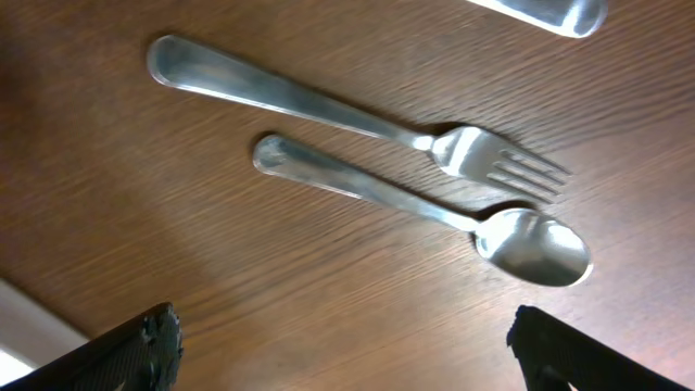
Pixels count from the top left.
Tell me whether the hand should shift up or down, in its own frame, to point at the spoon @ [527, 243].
down
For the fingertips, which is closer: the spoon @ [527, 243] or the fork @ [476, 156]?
the fork
